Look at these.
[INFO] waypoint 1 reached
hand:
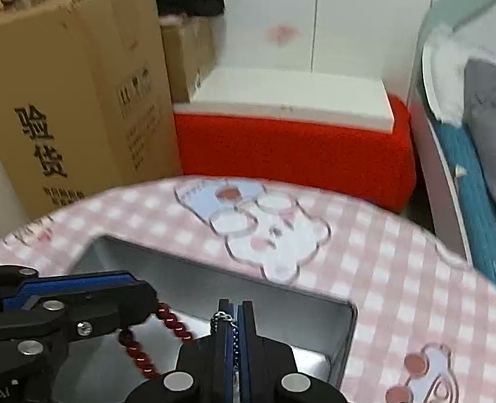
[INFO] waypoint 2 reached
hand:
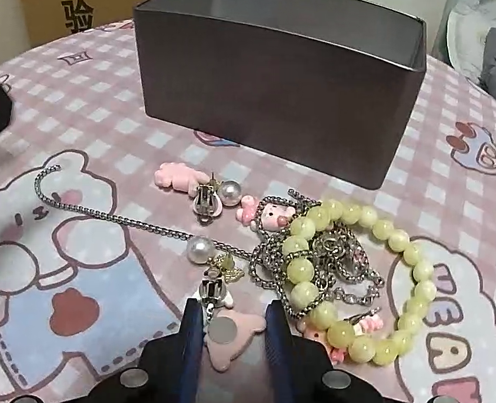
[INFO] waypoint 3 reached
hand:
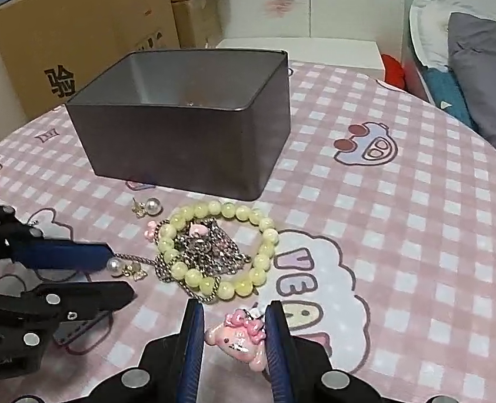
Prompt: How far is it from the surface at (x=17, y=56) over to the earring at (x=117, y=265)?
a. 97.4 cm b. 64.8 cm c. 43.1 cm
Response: a.

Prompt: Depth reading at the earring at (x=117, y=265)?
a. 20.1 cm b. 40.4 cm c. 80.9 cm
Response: a.

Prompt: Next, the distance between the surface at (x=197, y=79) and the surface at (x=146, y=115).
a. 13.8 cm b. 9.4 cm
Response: b.

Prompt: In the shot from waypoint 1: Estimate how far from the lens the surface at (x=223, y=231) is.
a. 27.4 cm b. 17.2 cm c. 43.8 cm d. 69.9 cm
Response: a.

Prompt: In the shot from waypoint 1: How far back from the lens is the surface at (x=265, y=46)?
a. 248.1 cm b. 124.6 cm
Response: b.

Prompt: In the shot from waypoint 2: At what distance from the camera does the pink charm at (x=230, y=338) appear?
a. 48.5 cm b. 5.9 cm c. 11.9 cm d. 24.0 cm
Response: c.

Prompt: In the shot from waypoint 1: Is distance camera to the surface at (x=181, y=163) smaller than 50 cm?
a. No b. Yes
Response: a.

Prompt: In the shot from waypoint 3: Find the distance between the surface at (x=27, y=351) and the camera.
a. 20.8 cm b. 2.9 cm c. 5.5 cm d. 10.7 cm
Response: d.

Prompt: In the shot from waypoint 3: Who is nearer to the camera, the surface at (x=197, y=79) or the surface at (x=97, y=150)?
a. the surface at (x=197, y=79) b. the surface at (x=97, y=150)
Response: b.

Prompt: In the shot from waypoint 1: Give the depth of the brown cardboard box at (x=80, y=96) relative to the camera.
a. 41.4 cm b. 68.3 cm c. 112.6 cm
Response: b.

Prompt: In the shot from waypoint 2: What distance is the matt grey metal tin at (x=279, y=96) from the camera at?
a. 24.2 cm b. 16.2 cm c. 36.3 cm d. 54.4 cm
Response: b.

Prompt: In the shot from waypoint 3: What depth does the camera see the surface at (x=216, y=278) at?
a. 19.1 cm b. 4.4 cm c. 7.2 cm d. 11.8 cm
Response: a.

